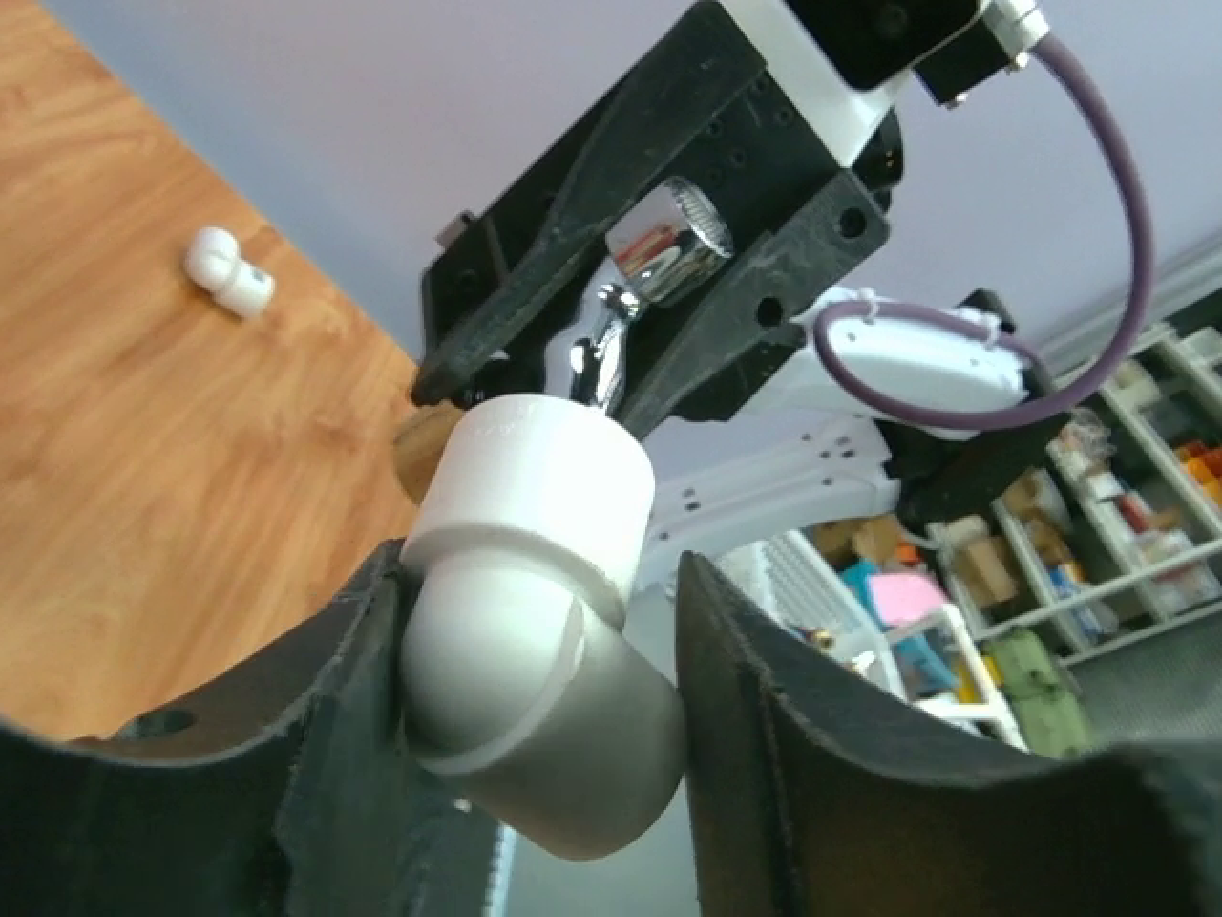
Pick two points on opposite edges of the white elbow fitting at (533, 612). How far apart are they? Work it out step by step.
Real size ≈ 7.2 cm
Edge pixels: (511, 395), (558, 855)
Apparent size = √((558 − 511)² + (855 − 395)²) = 462 px
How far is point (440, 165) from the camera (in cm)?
73.4
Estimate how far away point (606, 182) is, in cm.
19.0
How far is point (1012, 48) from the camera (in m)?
0.199
